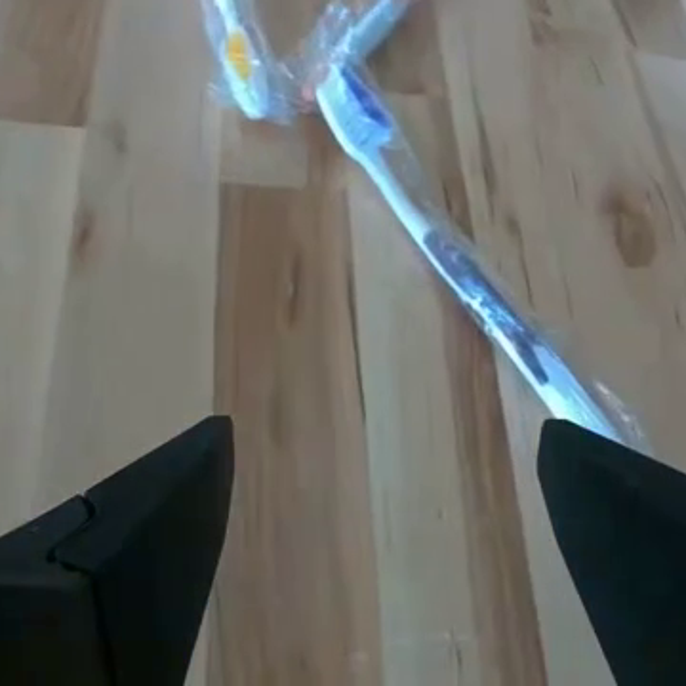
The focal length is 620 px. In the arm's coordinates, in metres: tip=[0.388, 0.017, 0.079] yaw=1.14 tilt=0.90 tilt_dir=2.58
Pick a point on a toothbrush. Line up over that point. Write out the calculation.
Toothbrush: at (359, 117)
Spot straight below the gripper: (339, 546)
Gap right in the image: about 0.002 m
Gap up in the image: about 0.130 m
Image right, in the arm's axes = (cos(yaw), sin(yaw)) = (cos(1.14), sin(1.14)) = (0.418, 0.909)
Image up, in the arm's axes = (-sin(yaw), cos(yaw)) = (-0.909, 0.418)
Move = gap right * image right + gap up * image up = 0.002 * (0.418, 0.909) + 0.130 * (-0.909, 0.418) = (-0.117, 0.056) m
Goal = tip + move = (0.388, 0.017) + (-0.117, 0.056) = (0.271, 0.073) m
Distance to move = sqrt((-0.117)^2 + 0.056^2) = 0.130 m
Lined up before the move (within 0.02 m)? 0.130 >= 0.02, so no
